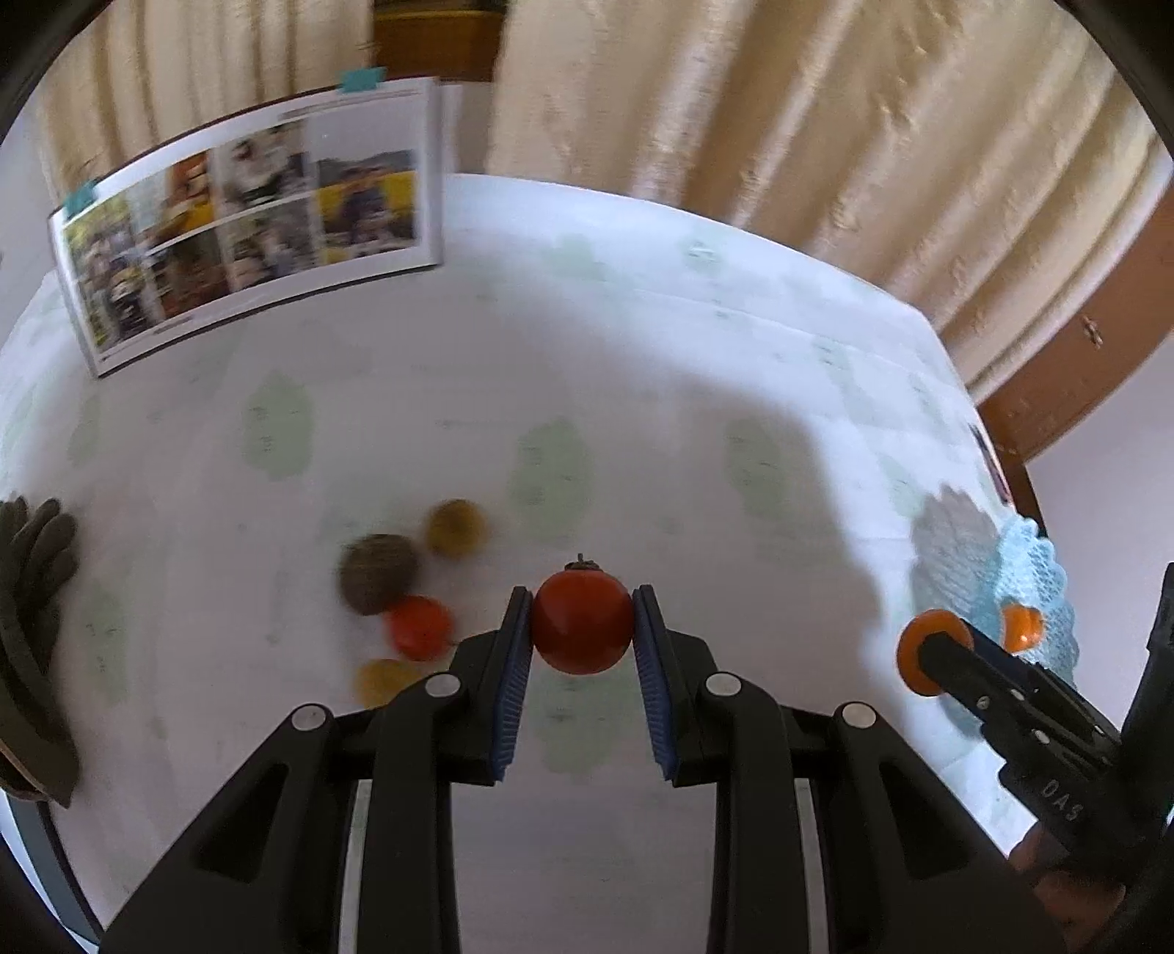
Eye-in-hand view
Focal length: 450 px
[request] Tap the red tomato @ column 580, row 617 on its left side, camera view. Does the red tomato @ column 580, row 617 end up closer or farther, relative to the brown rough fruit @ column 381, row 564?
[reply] farther
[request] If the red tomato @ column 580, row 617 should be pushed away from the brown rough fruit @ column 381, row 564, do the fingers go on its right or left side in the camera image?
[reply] left
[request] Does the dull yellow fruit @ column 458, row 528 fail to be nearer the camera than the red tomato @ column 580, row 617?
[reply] yes
